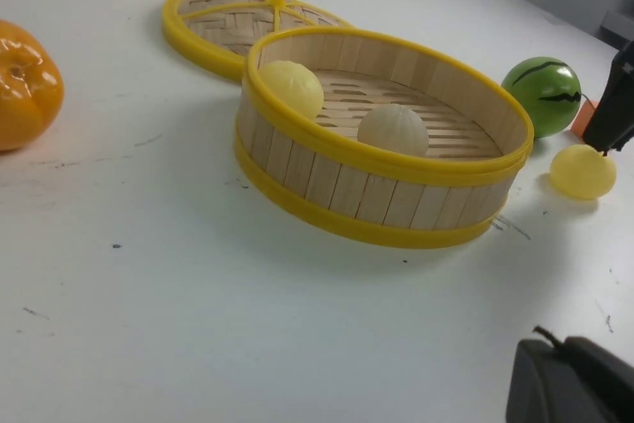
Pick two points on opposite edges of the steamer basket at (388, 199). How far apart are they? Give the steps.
True span ≈ 19.5 cm
Edge pixels: (242, 96), (511, 182)
Apparent span = √((511 - 242)² + (182 - 96)²) = 282 px
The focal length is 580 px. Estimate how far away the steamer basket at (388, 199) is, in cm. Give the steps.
Depth = focal length × true span / apparent span = 580 × 19.5 / 282 = 40.1 cm
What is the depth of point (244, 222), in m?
0.374
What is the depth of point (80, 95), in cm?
44.4
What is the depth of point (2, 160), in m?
0.364
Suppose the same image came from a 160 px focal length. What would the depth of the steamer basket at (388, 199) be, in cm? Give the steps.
Depth = focal length × true span / apparent span = 160 × 19.5 / 282 = 11.1 cm
